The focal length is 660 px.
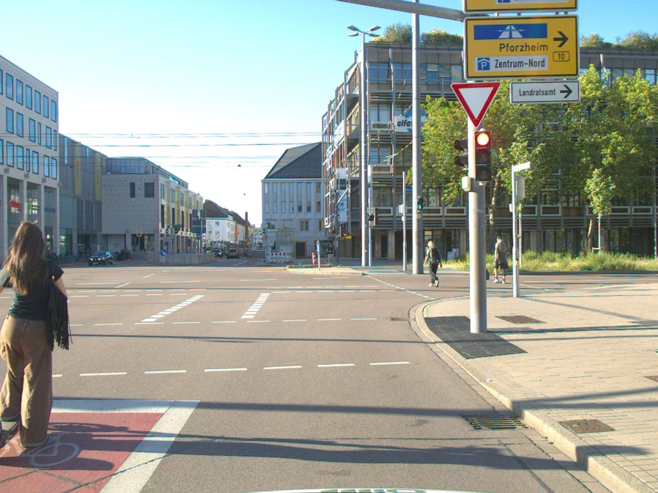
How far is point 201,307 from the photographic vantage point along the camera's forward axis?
15.9 meters

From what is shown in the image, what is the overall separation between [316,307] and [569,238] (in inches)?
2540

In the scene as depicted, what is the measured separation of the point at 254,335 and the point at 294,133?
79.0 feet

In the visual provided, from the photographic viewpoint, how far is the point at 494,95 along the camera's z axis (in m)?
11.1

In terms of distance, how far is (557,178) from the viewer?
59461 millimetres

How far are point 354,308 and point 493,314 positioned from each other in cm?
319

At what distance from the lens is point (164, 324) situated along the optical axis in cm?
1231

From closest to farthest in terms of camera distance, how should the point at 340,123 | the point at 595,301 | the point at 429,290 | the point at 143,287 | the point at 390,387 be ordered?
1. the point at 390,387
2. the point at 595,301
3. the point at 429,290
4. the point at 143,287
5. the point at 340,123

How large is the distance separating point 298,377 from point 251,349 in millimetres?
2207

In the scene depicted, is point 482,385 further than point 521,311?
No

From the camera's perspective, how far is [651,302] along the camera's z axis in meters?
15.4

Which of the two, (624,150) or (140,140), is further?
(624,150)

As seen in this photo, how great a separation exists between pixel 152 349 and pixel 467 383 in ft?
15.0

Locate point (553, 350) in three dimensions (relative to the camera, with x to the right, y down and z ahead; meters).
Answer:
(3.06, 1.35, 9.00)

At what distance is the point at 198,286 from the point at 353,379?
16187 millimetres

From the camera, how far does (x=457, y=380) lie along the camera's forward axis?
7518mm

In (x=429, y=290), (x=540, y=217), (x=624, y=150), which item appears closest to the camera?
(x=429, y=290)

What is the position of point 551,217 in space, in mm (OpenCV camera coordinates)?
(22741, -2849, 67553)

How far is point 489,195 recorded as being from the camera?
7378cm

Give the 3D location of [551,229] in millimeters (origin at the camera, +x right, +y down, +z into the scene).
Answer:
(22734, -1715, 67480)

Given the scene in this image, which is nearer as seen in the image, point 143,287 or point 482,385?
point 482,385

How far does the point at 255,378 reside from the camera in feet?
25.0

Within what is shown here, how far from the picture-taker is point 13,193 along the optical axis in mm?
80452
